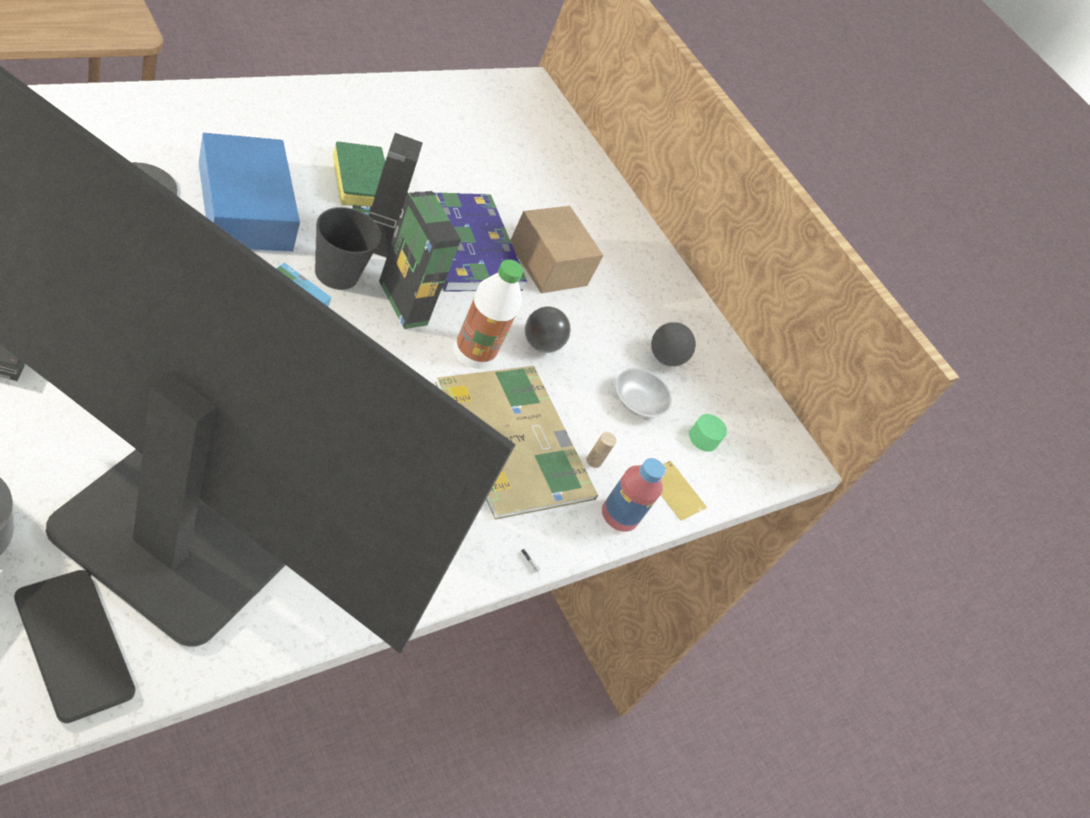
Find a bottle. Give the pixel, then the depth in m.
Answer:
(490, 317), 1.430 m

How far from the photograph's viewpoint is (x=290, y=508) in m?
1.023

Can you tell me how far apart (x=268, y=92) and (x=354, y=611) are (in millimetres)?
984

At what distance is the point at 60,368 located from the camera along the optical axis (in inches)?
43.12

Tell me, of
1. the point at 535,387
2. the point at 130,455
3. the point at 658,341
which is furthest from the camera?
the point at 658,341

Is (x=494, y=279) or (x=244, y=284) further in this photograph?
(x=494, y=279)

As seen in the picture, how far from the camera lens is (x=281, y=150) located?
5.106 ft

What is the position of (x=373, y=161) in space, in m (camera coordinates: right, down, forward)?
(-0.261, -0.378, 1.656)

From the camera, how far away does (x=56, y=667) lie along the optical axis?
1065 millimetres

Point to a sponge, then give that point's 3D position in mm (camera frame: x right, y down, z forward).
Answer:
[357,172], at (-281, -355, 1628)

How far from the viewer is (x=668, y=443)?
1.546m

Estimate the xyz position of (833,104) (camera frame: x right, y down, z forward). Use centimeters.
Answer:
(111.0, -116.9, 417.7)

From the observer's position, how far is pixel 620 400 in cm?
153.5

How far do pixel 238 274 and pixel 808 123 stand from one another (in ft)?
11.561

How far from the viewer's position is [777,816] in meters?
2.237

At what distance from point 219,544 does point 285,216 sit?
0.496 meters

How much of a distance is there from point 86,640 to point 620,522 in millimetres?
646

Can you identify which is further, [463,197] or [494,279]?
[463,197]

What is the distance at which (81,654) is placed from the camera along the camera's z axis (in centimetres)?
108.1
